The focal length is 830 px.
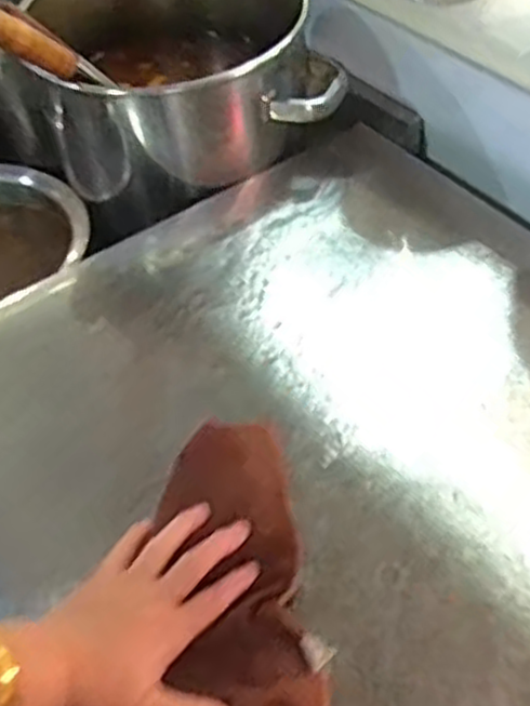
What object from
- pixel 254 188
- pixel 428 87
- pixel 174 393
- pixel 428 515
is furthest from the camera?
pixel 428 87

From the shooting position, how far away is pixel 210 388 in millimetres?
691

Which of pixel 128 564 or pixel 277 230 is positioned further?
pixel 277 230

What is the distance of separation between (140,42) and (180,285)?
1.218 feet

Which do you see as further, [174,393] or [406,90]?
[406,90]

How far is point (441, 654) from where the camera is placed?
0.538m

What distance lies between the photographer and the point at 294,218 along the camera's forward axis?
2.693 ft

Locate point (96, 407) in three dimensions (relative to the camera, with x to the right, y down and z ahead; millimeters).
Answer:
(-139, 45, 691)

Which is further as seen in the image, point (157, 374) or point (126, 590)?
point (157, 374)

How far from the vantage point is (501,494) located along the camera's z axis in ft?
2.057

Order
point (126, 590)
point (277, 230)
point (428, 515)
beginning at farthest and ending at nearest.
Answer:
point (277, 230) → point (428, 515) → point (126, 590)

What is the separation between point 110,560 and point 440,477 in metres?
0.251

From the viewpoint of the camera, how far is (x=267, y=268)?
78.1cm

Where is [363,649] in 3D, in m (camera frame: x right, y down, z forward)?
(0.065, 0.194, 0.542)

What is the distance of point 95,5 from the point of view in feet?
3.050

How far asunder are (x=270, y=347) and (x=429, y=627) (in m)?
0.272

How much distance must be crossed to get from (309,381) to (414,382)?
89mm

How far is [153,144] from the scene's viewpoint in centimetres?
84.6

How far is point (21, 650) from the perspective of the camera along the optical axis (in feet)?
1.572

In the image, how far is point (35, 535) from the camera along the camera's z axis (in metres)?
0.641

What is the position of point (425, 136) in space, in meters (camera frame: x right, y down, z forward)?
(0.200, -0.269, 1.017)

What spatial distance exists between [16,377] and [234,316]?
19.4 cm

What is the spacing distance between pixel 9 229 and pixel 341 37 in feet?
1.594
